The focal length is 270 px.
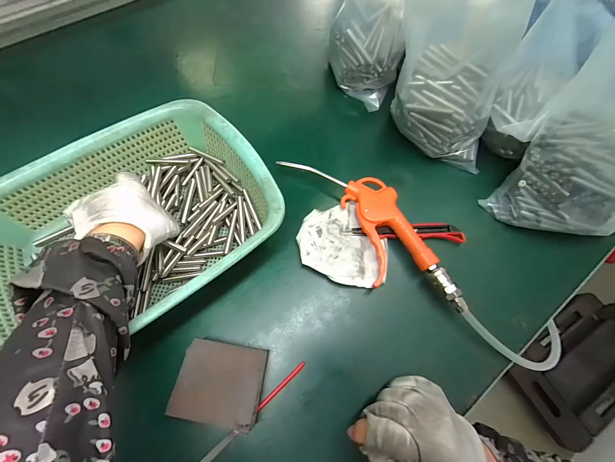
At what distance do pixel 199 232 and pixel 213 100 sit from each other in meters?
0.508

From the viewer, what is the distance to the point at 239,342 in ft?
0.981

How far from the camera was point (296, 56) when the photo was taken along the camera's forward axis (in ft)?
2.089

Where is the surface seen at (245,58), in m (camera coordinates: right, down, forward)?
(-0.154, -0.425, 0.661)

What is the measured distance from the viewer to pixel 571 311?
3.489 ft

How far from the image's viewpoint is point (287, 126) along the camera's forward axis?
2.328 ft

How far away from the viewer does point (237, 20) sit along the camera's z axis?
62.8 centimetres

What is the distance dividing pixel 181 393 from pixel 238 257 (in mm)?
139

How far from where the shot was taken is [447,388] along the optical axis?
0.950ft

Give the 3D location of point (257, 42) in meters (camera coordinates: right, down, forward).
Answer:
(-0.120, -0.451, 0.642)

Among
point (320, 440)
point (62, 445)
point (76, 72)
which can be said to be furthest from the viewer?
point (76, 72)

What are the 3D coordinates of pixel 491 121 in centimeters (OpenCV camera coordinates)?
(24.2, -14.4, 35.4)

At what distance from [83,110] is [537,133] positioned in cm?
81.6

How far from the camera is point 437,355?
297 mm

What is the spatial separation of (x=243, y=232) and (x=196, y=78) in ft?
1.802

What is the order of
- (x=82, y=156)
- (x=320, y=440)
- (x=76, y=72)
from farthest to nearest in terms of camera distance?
(x=76, y=72) → (x=82, y=156) → (x=320, y=440)

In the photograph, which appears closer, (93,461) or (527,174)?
(93,461)

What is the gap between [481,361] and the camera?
294mm

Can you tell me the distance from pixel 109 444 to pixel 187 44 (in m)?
0.763

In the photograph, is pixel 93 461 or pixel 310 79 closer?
pixel 93 461

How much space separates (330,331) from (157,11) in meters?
0.751

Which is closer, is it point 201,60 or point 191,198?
point 191,198

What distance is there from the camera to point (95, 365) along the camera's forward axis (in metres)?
0.177
